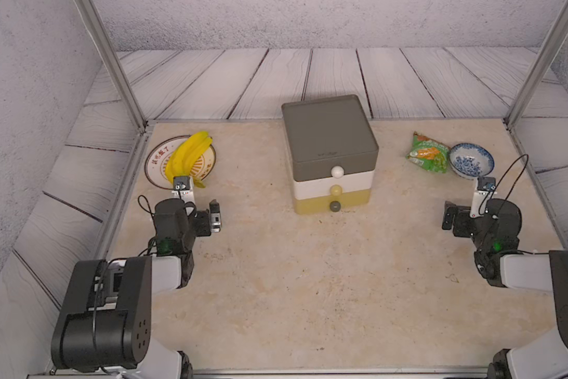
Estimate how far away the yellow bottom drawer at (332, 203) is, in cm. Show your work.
True span ≈ 19.5 cm
Endpoints: (295, 208), (370, 198)
Span in pixels = √((370 − 295)² + (208 − 198)²) = 76 px
Focal length ≈ 390 px
Distance from the camera = focal length × true span ÷ span in pixels = 390 × 19.5 ÷ 76 = 100.1 cm
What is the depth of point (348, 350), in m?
0.812
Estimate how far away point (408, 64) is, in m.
1.124
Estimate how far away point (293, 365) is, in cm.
79.8
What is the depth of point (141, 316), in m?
0.475
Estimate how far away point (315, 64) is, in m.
1.120
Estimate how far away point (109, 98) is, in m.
1.113
